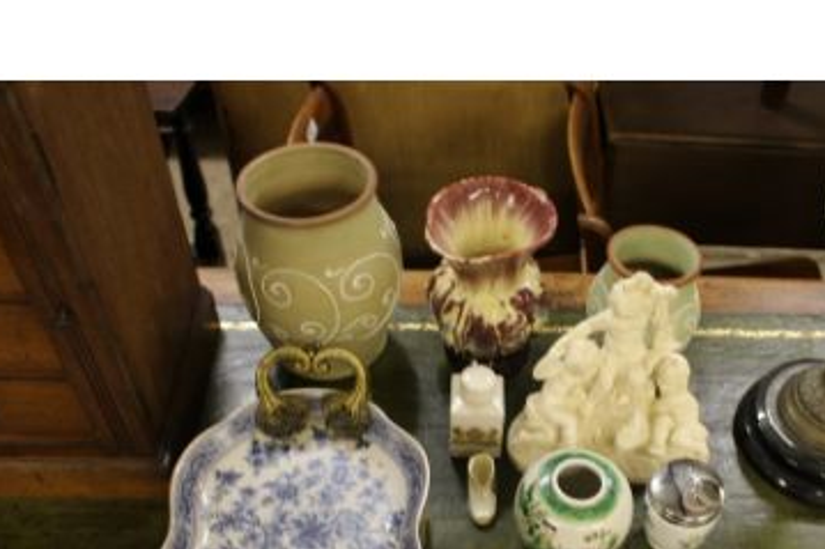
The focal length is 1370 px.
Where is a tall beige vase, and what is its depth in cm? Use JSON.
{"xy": [318, 249], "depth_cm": 115.6}
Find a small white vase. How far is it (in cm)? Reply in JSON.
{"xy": [573, 508], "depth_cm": 111.3}
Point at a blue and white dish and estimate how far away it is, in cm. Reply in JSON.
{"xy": [293, 545], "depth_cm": 114.4}
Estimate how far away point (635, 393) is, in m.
1.185
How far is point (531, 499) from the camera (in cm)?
112.9
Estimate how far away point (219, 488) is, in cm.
116.4
